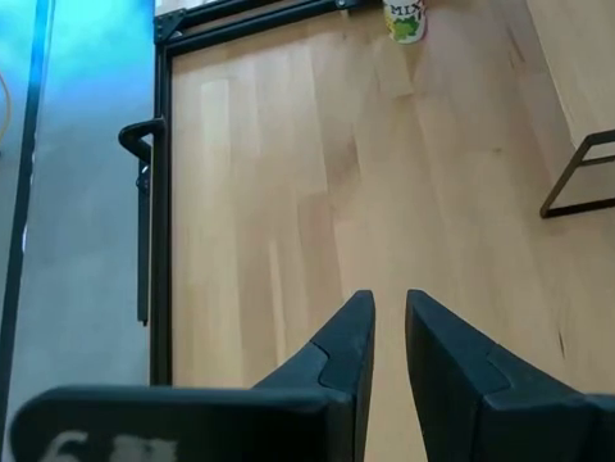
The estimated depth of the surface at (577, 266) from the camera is 45 cm.
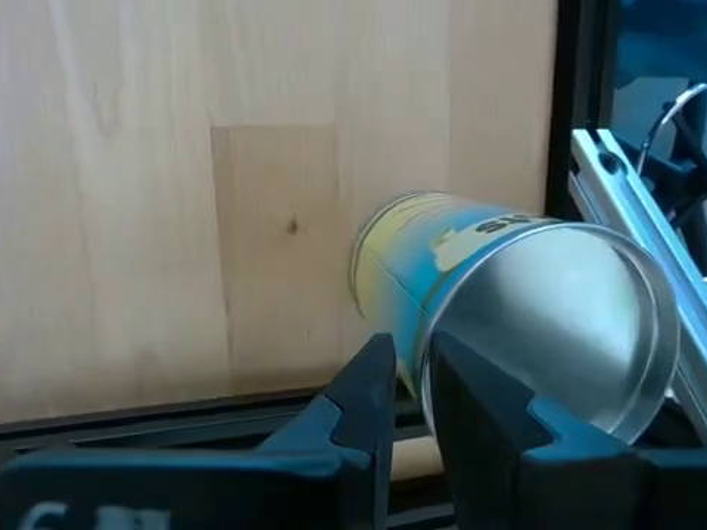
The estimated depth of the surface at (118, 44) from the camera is 17 cm.
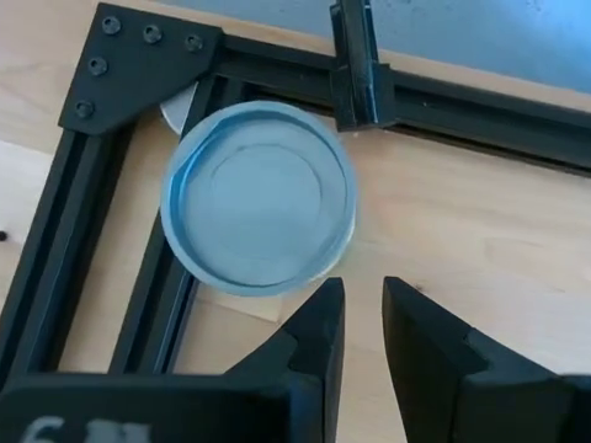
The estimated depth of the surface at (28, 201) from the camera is 20 cm.
